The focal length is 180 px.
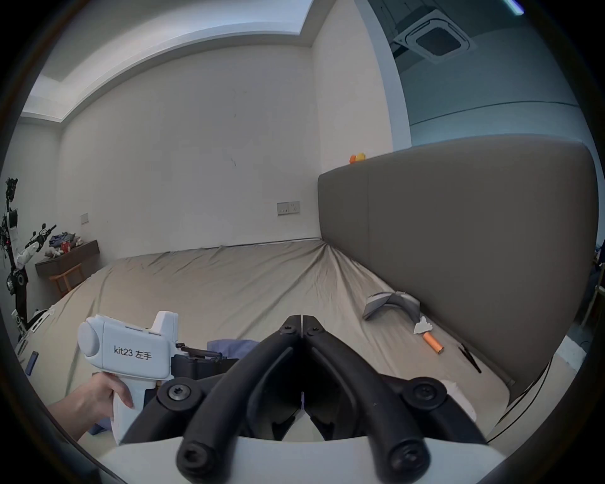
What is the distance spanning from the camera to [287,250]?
117.0cm

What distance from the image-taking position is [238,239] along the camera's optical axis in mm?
1344

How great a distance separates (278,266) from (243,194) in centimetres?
67.9

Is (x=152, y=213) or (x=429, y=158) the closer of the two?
(x=429, y=158)

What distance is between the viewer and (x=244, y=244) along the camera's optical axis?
136.3 cm

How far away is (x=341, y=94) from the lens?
2.681 feet

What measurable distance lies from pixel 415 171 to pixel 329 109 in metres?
0.952

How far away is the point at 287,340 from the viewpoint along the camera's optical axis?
0.080 meters

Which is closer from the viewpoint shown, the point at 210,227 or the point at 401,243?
the point at 401,243

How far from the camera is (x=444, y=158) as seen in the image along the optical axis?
312 mm

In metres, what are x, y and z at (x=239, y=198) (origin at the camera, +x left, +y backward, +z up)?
(0.475, -1.273, 0.335)

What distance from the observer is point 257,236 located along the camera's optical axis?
1.373 meters

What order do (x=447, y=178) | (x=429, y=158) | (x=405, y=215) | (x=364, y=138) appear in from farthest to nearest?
(x=364, y=138), (x=405, y=215), (x=429, y=158), (x=447, y=178)

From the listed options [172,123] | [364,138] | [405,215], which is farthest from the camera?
[172,123]

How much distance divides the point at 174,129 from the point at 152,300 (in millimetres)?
1282

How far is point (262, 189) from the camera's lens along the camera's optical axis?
1296 mm

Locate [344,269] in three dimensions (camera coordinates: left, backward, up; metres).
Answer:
(-0.201, -0.827, -0.128)

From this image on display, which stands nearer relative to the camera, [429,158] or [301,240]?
[429,158]

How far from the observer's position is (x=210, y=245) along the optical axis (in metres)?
1.302

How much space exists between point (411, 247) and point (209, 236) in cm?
133.6

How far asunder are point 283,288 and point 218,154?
43.64 inches

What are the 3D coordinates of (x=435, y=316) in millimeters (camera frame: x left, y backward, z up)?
(-376, -386, -210)

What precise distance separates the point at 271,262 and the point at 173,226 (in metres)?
0.921
